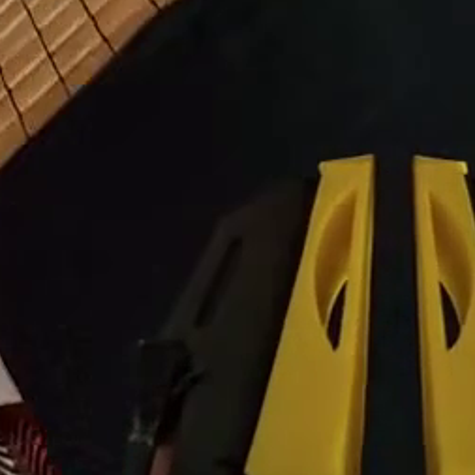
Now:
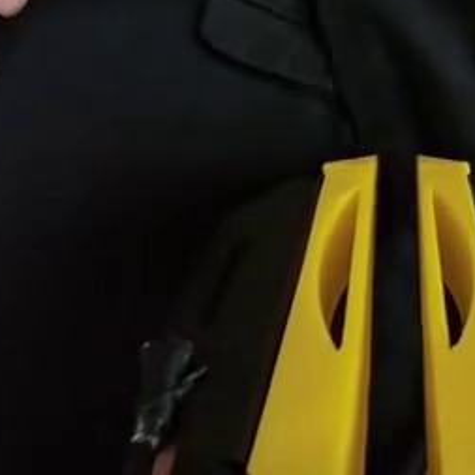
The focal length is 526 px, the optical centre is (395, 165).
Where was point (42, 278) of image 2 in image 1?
hidden
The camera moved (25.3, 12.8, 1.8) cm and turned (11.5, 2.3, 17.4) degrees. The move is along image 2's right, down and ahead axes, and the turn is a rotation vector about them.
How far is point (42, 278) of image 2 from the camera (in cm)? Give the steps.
In image 1: hidden, so can't triangulate
Depth by eye ≈ 21.2 cm
